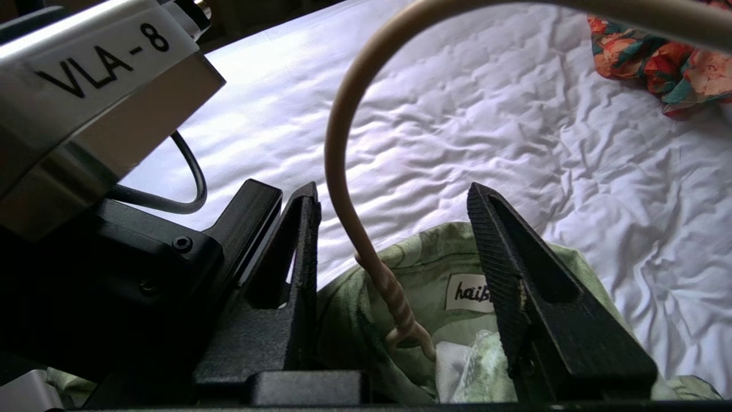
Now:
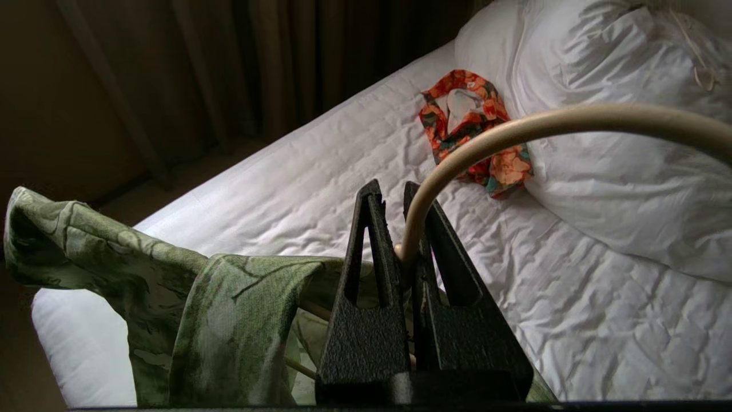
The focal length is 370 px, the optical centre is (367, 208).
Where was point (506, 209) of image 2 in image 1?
[684, 134]
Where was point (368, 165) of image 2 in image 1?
[497, 37]
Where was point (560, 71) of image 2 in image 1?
out of view
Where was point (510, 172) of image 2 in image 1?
[718, 78]
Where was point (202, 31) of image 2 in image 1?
out of view
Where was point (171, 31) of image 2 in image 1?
out of view
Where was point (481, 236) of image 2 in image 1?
[642, 162]
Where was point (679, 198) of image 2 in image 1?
out of view
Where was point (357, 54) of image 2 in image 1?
out of view
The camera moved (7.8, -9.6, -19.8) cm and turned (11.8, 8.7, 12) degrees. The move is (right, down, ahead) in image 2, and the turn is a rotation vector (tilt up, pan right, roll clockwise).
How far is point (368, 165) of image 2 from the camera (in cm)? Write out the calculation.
Match in image 1: (497, 37)
Lens distortion: small
With the camera's turn undone = (497, 37) rotated by (-11.8, -8.7, -12) degrees = (403, 111)
Disparity in y = 111 - 165 = -54 px
Pixels from centre = 111 - 208 = -97 px
Depth = (focal length * move down - pixels from centre * move ahead) / disparity = (370 * (-9.6) - (-97) * (-19.8)) / (-54) = (-3552 - 1920.6) / (-54) = -5472.6 / (-54) = 101.3 cm
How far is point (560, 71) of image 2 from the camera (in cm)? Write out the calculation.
Match in image 1: out of view, so can't triangulate
Depth: about 86.8 cm
